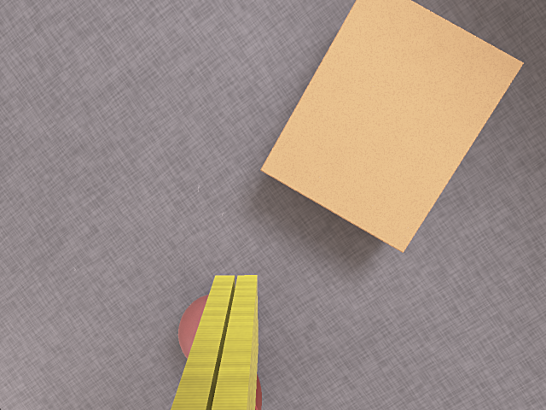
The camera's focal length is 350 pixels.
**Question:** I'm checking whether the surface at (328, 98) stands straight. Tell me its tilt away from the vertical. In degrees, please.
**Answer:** Around 90 degrees.

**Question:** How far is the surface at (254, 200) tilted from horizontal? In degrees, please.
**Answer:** Around 0 degrees.

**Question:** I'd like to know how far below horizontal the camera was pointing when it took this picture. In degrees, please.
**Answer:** Around 83 degrees.

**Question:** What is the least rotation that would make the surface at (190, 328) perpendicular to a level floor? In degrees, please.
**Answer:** Around 52 degrees.

